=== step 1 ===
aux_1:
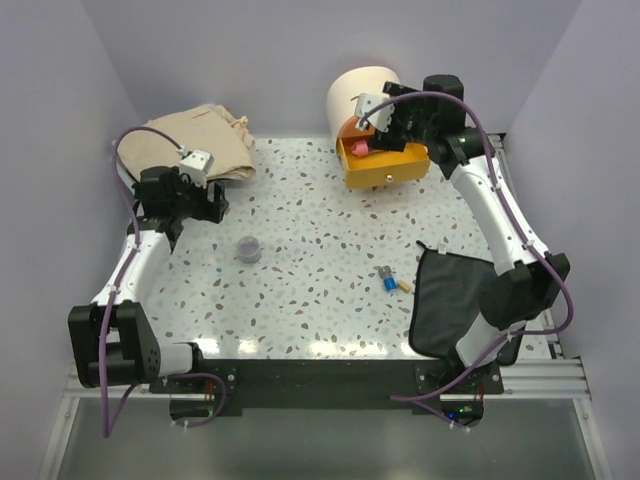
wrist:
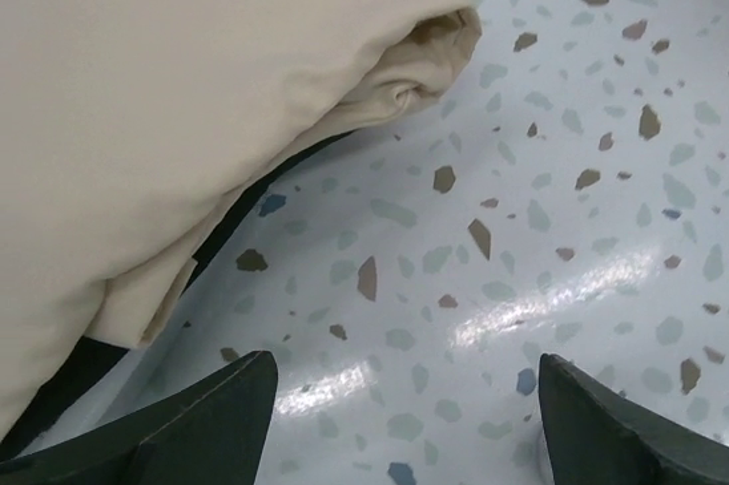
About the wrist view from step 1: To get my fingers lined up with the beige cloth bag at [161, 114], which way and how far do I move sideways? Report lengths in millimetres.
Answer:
85 to the left
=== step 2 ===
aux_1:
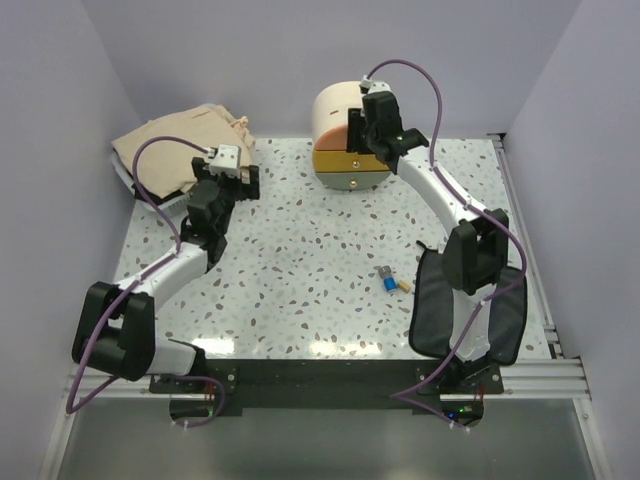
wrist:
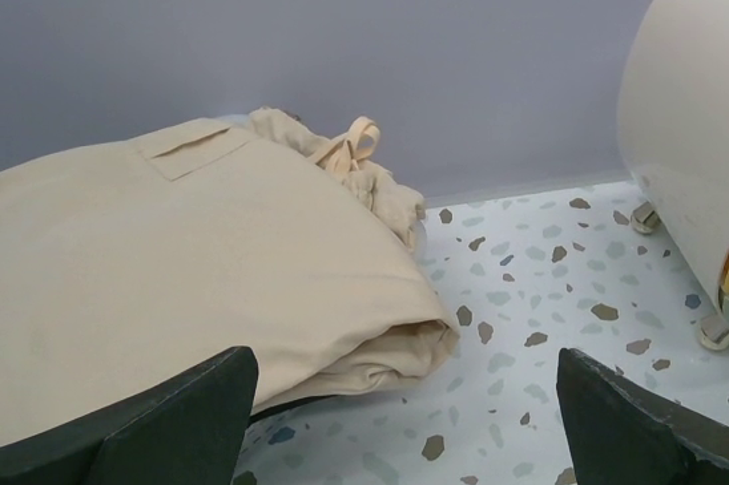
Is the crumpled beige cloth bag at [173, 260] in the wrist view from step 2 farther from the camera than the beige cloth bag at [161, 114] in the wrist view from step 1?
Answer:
yep
